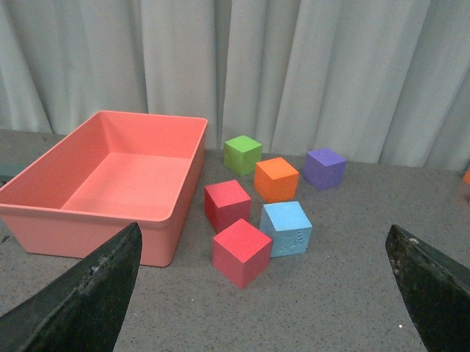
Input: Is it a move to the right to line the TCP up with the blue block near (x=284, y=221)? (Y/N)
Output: Y
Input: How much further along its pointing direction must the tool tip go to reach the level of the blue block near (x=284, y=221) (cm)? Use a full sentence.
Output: To be level with the blue block near (x=284, y=221), the gripper must still advance 26.8 cm.
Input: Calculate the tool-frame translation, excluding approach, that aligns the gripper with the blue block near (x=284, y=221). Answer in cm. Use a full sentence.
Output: To center the blue block near (x=284, y=221) on the tool axis, the gripper moves 6.6 cm right and 20.1 cm down.
